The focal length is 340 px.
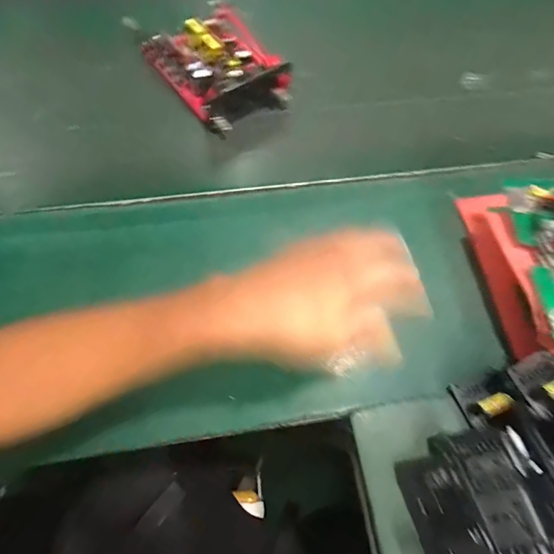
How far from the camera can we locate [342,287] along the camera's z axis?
0.238m

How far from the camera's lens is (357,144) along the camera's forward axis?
61.3 cm

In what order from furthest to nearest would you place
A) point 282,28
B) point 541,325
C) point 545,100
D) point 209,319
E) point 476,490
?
point 282,28, point 545,100, point 541,325, point 476,490, point 209,319

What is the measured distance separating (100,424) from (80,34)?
3.020 ft

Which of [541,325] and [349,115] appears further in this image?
[349,115]

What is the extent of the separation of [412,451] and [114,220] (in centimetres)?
40.8

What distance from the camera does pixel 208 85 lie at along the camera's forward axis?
494 mm

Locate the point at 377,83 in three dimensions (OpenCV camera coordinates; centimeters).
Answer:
(23.3, -45.0, 81.6)

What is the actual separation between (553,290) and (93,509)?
0.606m

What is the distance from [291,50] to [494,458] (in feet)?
2.664

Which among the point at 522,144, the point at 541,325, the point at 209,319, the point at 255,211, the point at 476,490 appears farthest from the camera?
the point at 522,144

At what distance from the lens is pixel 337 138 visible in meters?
0.614

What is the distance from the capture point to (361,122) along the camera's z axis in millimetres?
600

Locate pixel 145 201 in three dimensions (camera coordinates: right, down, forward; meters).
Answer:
(-0.166, -0.095, 0.426)

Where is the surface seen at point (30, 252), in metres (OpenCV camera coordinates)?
(-0.284, -0.028, 0.384)

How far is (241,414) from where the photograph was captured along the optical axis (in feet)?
1.193

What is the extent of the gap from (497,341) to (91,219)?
0.484m

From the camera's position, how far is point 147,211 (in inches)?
16.29

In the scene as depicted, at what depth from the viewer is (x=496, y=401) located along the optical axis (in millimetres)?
344

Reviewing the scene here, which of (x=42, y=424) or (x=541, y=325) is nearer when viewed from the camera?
(x=42, y=424)

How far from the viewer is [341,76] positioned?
2.649ft

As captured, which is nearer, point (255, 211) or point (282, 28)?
point (255, 211)

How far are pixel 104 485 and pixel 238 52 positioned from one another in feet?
2.127
